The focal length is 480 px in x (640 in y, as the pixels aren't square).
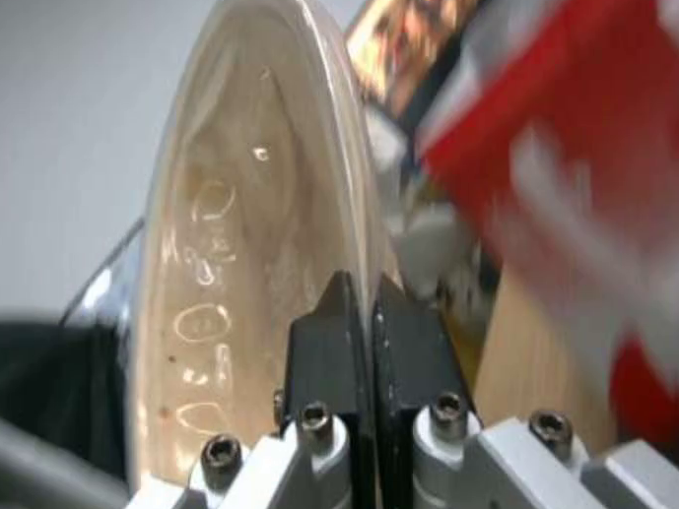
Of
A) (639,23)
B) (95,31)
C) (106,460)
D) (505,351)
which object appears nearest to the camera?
(639,23)

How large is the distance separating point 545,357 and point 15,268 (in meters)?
2.487

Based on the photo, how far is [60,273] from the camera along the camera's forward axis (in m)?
2.334

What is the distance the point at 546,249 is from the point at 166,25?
10.331 ft

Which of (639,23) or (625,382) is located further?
(625,382)

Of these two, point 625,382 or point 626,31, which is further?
point 625,382

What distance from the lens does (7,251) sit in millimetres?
2287

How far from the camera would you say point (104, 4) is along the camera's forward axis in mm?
2962

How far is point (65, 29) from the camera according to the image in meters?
2.816

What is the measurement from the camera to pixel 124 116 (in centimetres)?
274.0

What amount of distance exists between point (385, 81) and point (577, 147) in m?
1.217

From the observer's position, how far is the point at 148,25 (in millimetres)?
3009

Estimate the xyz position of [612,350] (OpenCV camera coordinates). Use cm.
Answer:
(24.2, 6.5, 43.6)

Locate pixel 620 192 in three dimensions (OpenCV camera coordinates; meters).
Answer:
(0.194, -0.032, 0.341)

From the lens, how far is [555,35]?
29.5cm

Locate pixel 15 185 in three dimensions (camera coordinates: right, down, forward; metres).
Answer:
(-1.688, -0.269, 2.410)

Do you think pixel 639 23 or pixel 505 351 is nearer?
pixel 639 23

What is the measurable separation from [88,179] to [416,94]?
189.6 cm

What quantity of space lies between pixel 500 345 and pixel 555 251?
1.099ft

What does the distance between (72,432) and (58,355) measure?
154 millimetres

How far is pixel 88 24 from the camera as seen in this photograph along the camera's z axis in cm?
287.7

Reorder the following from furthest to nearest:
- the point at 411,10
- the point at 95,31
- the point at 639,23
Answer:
the point at 95,31, the point at 411,10, the point at 639,23

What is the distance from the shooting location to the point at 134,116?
2761mm
